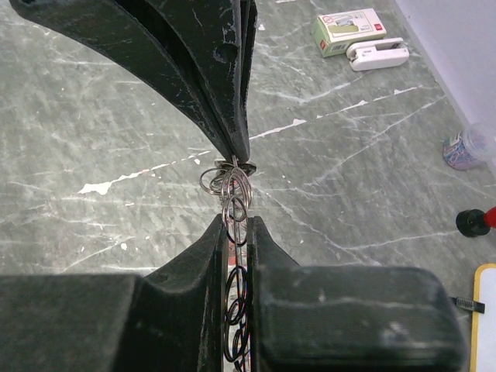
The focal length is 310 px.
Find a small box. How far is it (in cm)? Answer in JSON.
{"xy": [335, 31], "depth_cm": 48.0}
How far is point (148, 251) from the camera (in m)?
0.372
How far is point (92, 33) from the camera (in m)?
0.082
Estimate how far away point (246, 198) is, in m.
0.153
